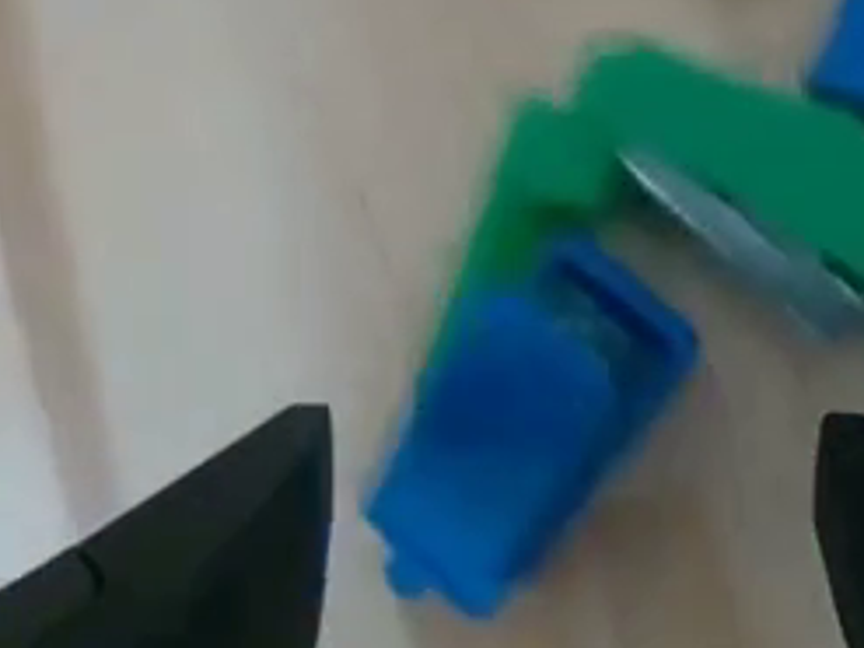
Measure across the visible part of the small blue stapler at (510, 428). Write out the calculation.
Real size ≈ 2.0 cm
Edges: (432, 364), (592, 495)
Size in pixels = sqrt((592 - 432)^2 + (495 - 364)^2) = 207 px
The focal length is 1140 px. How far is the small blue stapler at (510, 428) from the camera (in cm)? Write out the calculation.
Distance from the camera = focal length * real size / size in pixels = 1140 * 2.0 / 207 = 11.0 cm
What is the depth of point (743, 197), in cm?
10.4
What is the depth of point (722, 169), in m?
0.105
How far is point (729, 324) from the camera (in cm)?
12.0
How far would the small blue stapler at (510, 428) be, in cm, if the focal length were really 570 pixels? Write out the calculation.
Distance from the camera = focal length * real size / size in pixels = 570 * 2.0 / 207 = 5.5 cm
